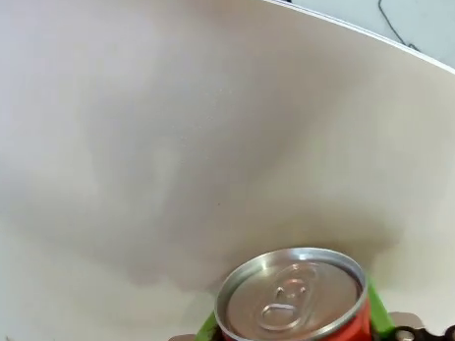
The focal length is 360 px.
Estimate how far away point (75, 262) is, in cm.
13.3
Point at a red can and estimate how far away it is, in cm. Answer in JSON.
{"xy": [293, 312], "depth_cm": 11.3}
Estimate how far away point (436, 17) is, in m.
0.945
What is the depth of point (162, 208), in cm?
12.8
